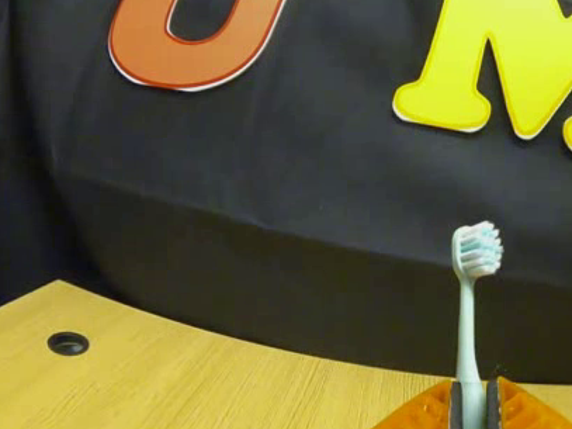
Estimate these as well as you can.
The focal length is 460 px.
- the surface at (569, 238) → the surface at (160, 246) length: 47.9 cm
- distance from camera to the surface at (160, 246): 55.1 cm
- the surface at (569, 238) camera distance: 40.4 cm
